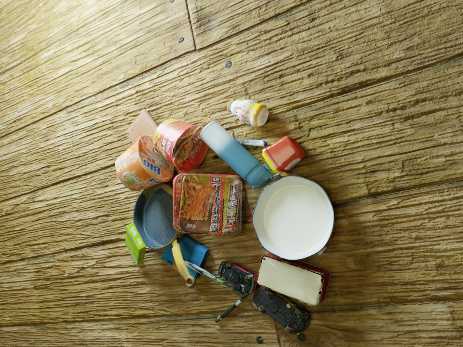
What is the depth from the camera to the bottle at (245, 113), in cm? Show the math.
Edge pixels: (227, 103), (267, 118)
Actual span across the view ≈ 11.3 cm
Span in pixels = √((267 − 227)² + (118 − 103)²) = 43 px
Focal length ≈ 440 px
Depth = focal length × actual span ÷ span in pixels = 440 × 11.3 ÷ 43 = 115.6 cm
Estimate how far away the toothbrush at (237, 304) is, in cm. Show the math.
Edge pixels: (215, 322), (256, 285)
Actual span across the view ≈ 15.3 cm
Span in pixels = √((256 − 215)² + (322 − 285)²) = 55 px
Depth = focal length × actual span ÷ span in pixels = 440 × 15.3 ÷ 55 = 122.4 cm
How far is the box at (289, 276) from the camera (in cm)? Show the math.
Edge pixels: (259, 268), (327, 290)
Actual span across the view ≈ 17.6 cm
Span in pixels = √((327 − 259)² + (290 − 268)²) = 71 px
Depth = focal length × actual span ÷ span in pixels = 440 × 17.6 ÷ 71 = 109.1 cm
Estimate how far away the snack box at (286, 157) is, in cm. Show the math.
Edge pixels: (267, 165), (300, 146)
Actual span across the view ≈ 9.5 cm
Span in pixels = √((300 − 267)² + (165 − 146)²) = 38 px
Depth = focal length × actual span ÷ span in pixels = 440 × 9.5 ÷ 38 = 110.0 cm
